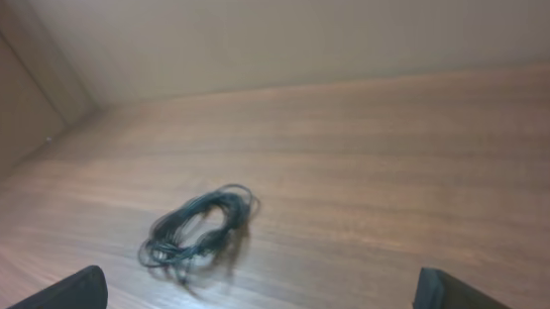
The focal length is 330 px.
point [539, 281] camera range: 26.7 centimeters
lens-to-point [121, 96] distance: 98.2 centimeters
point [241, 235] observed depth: 40.3 centimeters
